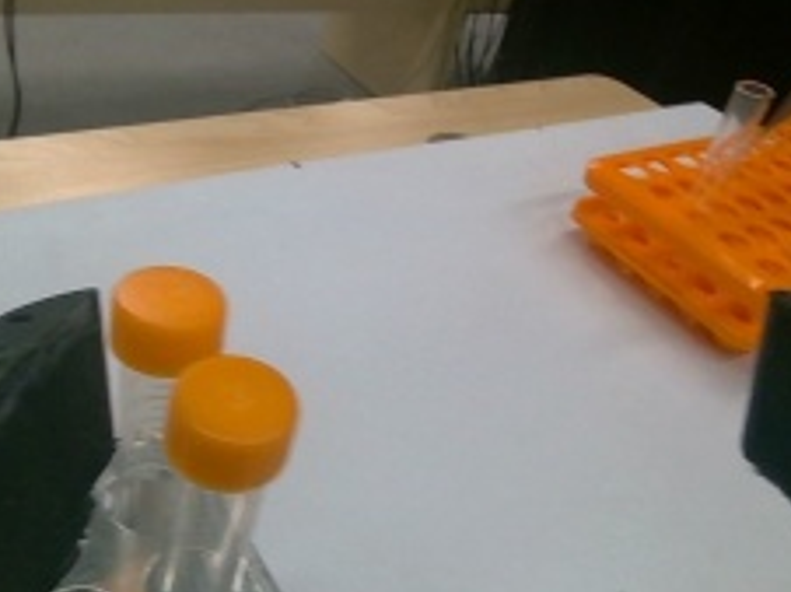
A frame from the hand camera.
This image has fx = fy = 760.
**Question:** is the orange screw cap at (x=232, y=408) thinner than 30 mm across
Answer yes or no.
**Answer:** yes

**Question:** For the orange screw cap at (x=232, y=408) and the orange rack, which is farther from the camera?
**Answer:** orange rack

